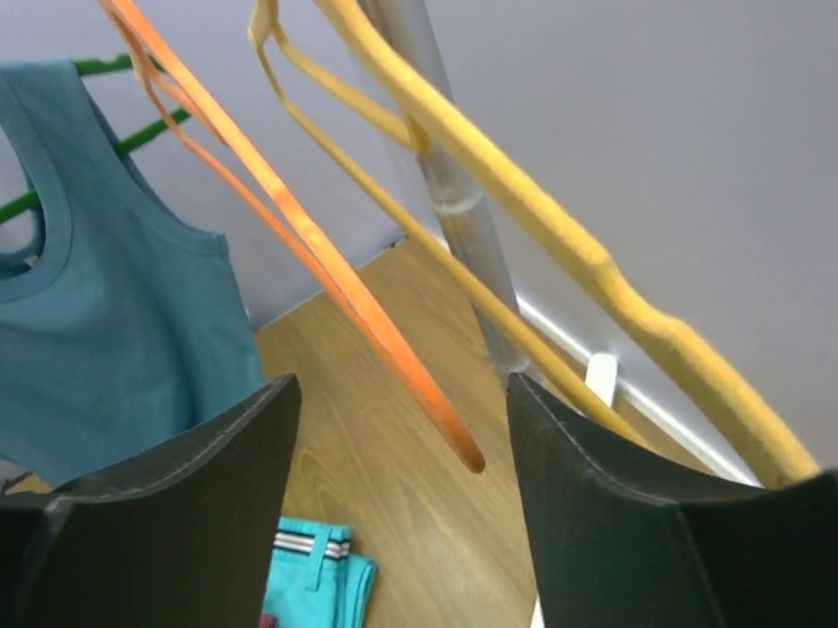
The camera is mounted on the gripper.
Question: Would the gripper still be short of the blue cloth @ [318, 581] after advancing 10 millimetres in the direction it points?
Answer: yes

Question: How much do the fingers need to go left or right to get in line with the blue cloth @ [318, 581] in millimeters?
Answer: 84 millimetres left

